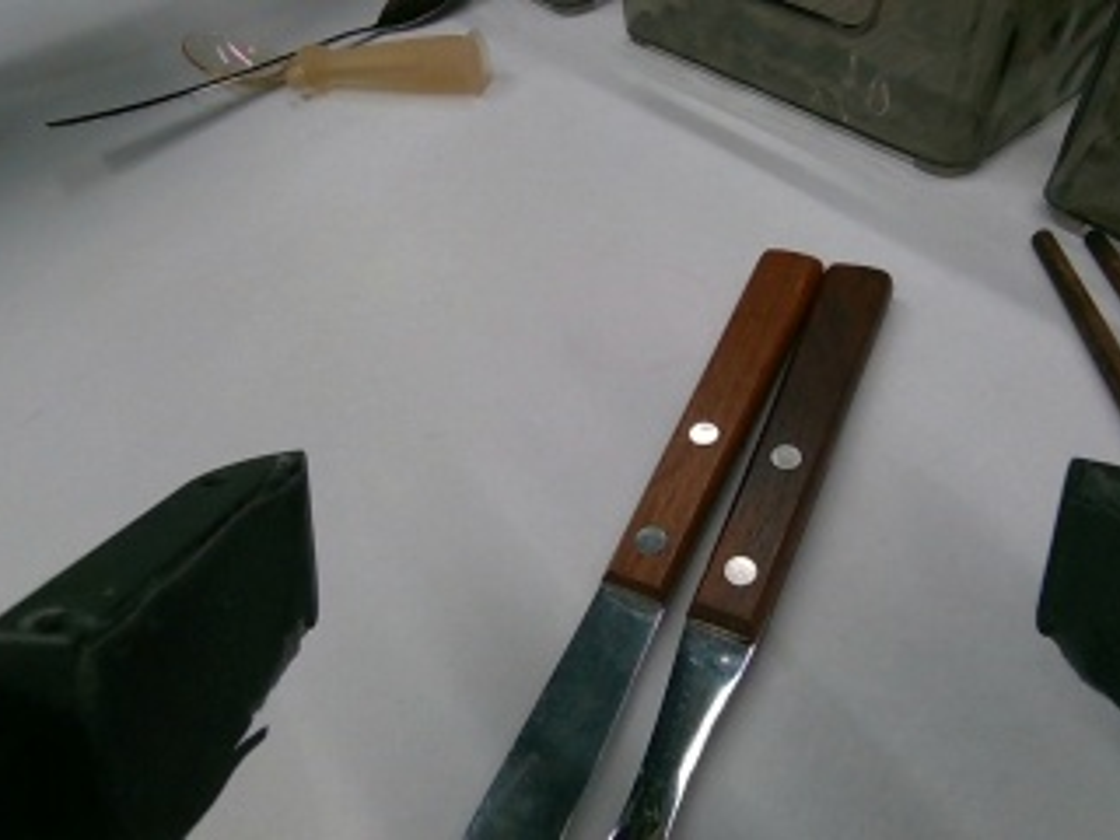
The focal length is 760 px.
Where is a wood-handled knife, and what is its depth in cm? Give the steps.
Location: (740, 586)
Edge pixels: (720, 544), (785, 570)
Span in the image = sqrt((785 - 720)^2 + (570 - 544)^2) = 70 px
Physical span: about 1.2 cm
Depth = focal length * physical span / span in the image = 760 * 1.2 / 70 = 13.0 cm
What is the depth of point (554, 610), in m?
0.15
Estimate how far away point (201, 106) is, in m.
0.31
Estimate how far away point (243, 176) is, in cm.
26.6
